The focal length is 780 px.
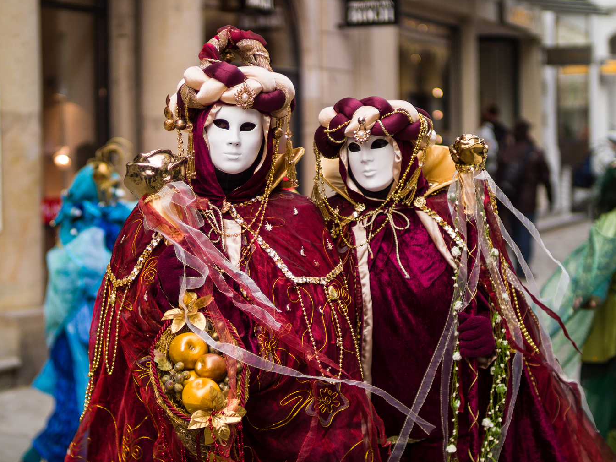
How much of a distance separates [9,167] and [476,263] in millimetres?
3730

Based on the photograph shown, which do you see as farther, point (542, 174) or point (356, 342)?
point (542, 174)

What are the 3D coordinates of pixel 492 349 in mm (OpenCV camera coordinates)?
(696, 446, 2930)

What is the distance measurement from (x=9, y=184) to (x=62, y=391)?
203 cm

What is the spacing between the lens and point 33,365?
5.50 metres

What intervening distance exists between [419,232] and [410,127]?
41cm

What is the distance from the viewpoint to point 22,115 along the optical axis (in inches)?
213

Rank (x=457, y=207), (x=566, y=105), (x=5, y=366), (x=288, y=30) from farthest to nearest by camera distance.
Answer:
1. (x=566, y=105)
2. (x=288, y=30)
3. (x=5, y=366)
4. (x=457, y=207)

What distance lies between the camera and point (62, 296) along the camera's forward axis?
3935 millimetres

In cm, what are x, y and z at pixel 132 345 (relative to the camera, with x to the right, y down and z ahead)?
(-59, 39, 261)

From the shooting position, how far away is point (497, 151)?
9.49m

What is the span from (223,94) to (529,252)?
6.91 metres

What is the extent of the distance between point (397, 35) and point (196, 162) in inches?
334

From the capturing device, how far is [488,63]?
15.4 meters

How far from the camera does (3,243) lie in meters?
5.43

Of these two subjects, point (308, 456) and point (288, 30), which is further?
point (288, 30)

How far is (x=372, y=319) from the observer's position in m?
2.93

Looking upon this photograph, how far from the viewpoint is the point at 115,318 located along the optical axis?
8.84 ft

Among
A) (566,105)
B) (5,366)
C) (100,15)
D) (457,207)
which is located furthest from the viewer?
(566,105)

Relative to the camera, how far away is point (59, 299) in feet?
12.9

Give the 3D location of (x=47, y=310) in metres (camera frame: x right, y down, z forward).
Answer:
(-1.35, 0.41, 4.04)

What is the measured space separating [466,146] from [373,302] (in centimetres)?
68
